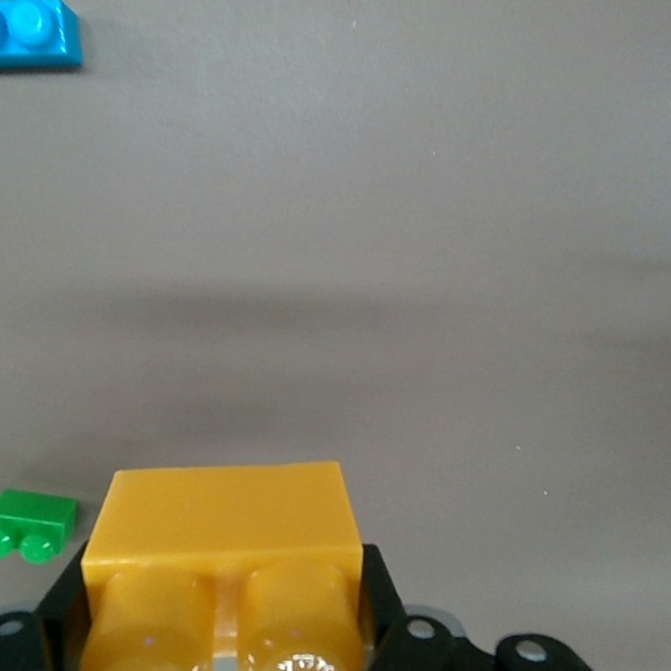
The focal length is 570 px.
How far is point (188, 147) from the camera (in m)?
0.412
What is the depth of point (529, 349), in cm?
47.1
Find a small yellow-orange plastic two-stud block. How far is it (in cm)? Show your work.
Location: (212, 562)
Edges: (84, 580), (359, 580)
Apparent span = 359 - 84 = 275 px
Real span ~ 6.2 cm
Depth = focal length * real span / apparent span = 570 * 6.2 / 275 = 12.9 cm
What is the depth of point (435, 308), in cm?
45.7
